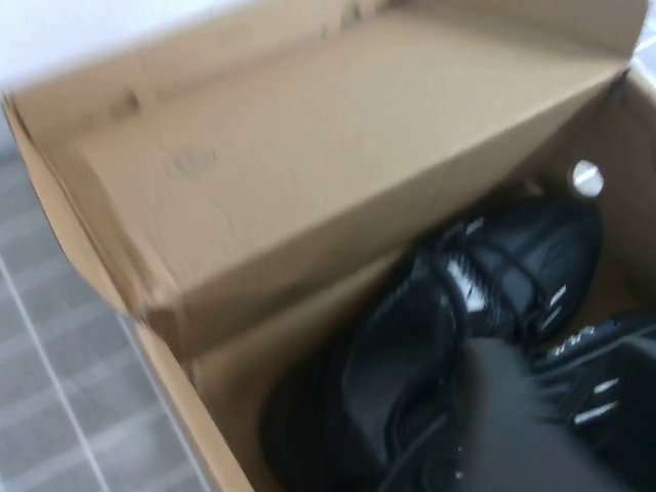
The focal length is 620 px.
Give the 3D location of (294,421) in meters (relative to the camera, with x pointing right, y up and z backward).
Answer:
(-0.016, -0.085, -0.328)

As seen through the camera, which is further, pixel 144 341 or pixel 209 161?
pixel 209 161

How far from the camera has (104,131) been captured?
42.1 centimetres

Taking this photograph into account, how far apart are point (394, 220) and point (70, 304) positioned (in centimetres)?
21.2

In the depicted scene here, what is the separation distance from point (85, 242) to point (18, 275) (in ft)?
0.40

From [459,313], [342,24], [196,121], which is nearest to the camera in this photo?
[459,313]

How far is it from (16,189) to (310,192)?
231 millimetres

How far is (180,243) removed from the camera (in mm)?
304

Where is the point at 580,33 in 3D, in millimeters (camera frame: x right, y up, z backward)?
(163, 145, -400)

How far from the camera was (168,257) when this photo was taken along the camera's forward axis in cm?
29.5

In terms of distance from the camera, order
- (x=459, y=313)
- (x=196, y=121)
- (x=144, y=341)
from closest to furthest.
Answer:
(x=144, y=341)
(x=459, y=313)
(x=196, y=121)

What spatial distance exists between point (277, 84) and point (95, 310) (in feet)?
0.64

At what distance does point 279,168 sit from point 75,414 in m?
0.19

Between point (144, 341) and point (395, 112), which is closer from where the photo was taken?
point (144, 341)

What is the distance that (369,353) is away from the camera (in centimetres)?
32.7

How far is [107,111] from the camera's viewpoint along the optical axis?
1.454ft

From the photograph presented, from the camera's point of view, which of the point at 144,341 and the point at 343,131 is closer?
the point at 144,341

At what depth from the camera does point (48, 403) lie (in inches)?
14.60

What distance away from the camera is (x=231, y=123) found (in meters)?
0.40

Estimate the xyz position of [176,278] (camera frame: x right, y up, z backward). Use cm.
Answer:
(-6.7, -0.8, -28.4)

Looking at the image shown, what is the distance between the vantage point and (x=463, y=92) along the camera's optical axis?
1.252ft

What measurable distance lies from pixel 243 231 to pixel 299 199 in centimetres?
3.5

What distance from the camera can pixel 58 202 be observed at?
1.071 feet
